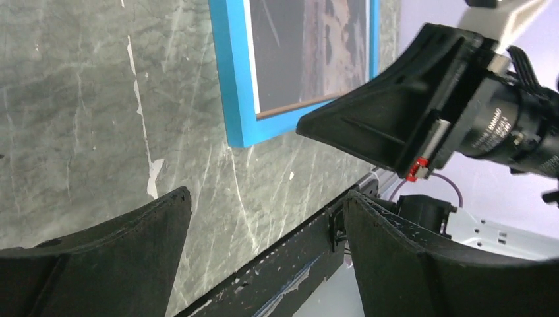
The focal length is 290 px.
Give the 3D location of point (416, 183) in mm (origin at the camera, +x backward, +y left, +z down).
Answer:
(-732, -355, 61)

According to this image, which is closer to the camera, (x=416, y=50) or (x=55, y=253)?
(x=55, y=253)

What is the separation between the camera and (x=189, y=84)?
0.221m

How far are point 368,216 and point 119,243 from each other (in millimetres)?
85

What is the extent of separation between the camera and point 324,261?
44.4 centimetres

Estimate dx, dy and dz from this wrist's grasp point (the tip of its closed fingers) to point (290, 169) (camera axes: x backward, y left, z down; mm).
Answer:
(-196, -20, -6)

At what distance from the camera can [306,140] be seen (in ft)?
1.202

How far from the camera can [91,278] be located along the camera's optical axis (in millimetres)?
70

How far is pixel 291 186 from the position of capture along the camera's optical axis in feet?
1.153

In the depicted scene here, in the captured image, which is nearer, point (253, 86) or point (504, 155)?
point (504, 155)

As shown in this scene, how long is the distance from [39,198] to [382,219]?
0.177 metres

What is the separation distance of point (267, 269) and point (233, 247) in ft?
0.228

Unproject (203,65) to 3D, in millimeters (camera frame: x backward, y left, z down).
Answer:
(-228, 61, -77)

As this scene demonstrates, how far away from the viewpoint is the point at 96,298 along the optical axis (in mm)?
72

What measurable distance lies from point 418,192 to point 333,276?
0.387 m

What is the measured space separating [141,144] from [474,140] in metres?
0.230

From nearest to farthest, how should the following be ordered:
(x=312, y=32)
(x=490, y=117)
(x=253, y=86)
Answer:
(x=490, y=117), (x=253, y=86), (x=312, y=32)

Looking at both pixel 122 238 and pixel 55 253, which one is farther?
pixel 122 238

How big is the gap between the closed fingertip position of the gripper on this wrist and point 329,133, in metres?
0.089

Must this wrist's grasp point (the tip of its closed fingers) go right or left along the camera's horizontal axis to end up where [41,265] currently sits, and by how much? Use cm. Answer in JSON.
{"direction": "left", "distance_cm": 4.1}

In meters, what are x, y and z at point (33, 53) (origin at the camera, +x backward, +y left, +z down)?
(-0.146, 0.127, -0.055)

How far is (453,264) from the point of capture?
57mm

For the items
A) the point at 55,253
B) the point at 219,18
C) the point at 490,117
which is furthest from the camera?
the point at 219,18

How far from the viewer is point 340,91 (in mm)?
426

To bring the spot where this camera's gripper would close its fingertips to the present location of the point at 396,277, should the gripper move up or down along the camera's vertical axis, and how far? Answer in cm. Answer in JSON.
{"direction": "down", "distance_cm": 1.7}

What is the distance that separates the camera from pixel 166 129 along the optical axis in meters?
0.210
